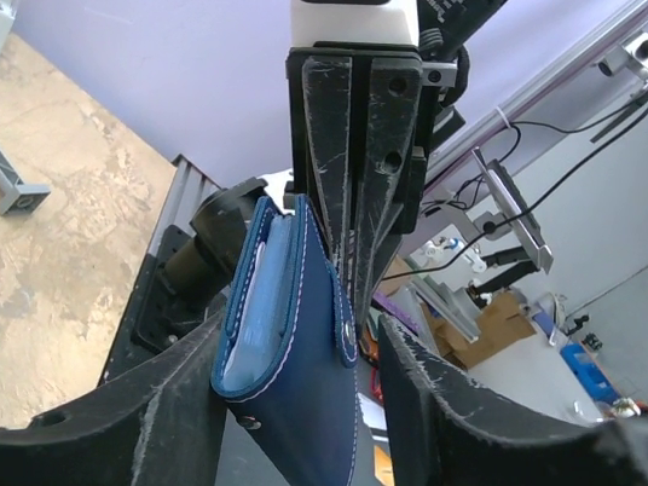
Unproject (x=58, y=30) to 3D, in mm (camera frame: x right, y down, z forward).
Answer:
(-351, -281, 625)

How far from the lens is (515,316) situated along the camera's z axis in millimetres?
2768

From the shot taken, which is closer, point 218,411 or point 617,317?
point 218,411

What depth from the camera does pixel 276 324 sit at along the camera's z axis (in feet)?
0.409

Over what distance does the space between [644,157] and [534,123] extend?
2151mm

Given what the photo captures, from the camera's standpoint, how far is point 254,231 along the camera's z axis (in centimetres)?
14.9

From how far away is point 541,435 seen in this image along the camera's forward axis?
0.061 m

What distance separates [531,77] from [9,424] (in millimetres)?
770

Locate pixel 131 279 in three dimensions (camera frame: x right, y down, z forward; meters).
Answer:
(-0.196, 0.038, 0.480)

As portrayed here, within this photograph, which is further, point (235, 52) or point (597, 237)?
point (597, 237)

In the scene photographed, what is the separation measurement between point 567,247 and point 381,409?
239.0 cm

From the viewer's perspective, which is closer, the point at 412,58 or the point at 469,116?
the point at 412,58

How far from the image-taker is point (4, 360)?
12.79 inches

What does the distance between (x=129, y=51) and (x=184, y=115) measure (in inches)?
4.34

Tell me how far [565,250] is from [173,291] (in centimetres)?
270.4

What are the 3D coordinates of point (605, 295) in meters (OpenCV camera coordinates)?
(1.734, 0.325, 2.856)

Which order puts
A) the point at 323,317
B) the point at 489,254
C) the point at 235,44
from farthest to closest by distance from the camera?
the point at 489,254 > the point at 235,44 > the point at 323,317

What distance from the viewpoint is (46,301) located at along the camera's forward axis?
383 mm

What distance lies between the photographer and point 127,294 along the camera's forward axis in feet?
1.516

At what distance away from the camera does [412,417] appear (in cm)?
8.7

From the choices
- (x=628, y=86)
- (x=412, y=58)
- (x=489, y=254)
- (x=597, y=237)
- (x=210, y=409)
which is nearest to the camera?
(x=210, y=409)

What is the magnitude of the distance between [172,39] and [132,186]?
8.69 inches

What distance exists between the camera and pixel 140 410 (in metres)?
0.076
